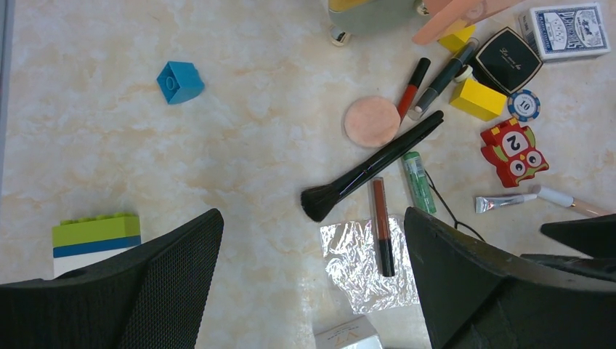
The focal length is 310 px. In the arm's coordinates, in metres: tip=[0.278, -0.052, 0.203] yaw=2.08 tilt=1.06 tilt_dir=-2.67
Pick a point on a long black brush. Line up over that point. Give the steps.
Long black brush: pixel (322, 196)
Going straight down, the gripper lands at: (299, 225)
Offset right in the image ≈ 0.022 m
Offset up in the image ≈ 0.029 m
Image right, in the arm's axes = (cos(yaw), sin(yaw)) = (cos(2.08), sin(2.08)) = (-0.487, 0.873)
Image up, in the arm's axes = (-sin(yaw), cos(yaw)) = (-0.873, -0.487)
Move = offset right × image right + offset up × image up = 0.022 × (-0.487, 0.873) + 0.029 × (-0.873, -0.487) = (-0.036, 0.005) m
Target = tip + move = (0.278, -0.052) + (-0.036, 0.005) = (0.242, -0.047) m
Distance to move = √((-0.036)² + 0.005²) = 0.036 m
Lined up to begin with (within 0.02 m)? 0.036 ≥ 0.02, so no
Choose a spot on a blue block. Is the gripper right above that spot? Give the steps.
Blue block: pixel (180, 83)
Going straight down, the gripper lands at: (299, 225)
Offset right in the image ≈ -0.123 m
Offset up in the image ≈ 0.137 m
Image right, in the arm's axes = (cos(yaw), sin(yaw)) = (cos(2.08), sin(2.08)) = (-0.487, 0.873)
Image up, in the arm's axes = (-sin(yaw), cos(yaw)) = (-0.873, -0.487)
Move = offset right × image right + offset up × image up = -0.123 × (-0.487, 0.873) + 0.137 × (-0.873, -0.487) = (-0.060, -0.174) m
Target = tip + move = (0.278, -0.052) + (-0.060, -0.174) = (0.218, -0.226) m
Distance to move = √((-0.060)² + (-0.174)²) = 0.184 m
Lined up (within 0.02 m)? 0.184 ≥ 0.02, so no
